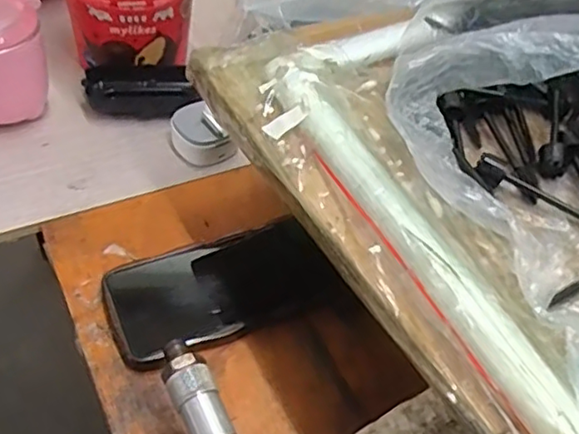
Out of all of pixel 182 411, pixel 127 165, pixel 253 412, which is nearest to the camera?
pixel 182 411

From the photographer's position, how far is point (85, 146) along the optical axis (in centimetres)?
52.7

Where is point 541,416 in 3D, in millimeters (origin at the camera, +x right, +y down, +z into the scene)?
(93, 74, 231)

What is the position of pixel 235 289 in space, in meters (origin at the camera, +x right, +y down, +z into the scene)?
(-0.038, 0.051, 0.430)

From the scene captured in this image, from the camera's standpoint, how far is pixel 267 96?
0.36m

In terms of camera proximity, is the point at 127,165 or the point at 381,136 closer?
the point at 381,136

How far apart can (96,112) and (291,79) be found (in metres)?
0.26

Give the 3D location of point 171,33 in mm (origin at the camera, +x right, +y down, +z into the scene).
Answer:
(-108, -168, 559)

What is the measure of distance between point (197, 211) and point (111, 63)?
181 mm

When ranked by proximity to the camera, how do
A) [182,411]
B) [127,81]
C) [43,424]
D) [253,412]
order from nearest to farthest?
[182,411] → [253,412] → [127,81] → [43,424]

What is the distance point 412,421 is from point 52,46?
1.677ft

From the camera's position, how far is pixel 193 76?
405mm

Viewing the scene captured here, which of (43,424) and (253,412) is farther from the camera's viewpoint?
(43,424)

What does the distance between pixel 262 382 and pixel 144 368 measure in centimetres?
7.6

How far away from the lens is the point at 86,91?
548 millimetres

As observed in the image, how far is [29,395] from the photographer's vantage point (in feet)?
3.76

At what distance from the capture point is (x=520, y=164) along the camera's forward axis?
1.135 feet

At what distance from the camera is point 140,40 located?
54.8 cm

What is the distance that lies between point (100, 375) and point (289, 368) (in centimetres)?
12.2

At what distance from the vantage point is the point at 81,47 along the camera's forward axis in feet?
1.92

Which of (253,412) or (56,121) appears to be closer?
(253,412)

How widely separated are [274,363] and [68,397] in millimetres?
885

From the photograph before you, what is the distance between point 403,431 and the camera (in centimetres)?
33.4
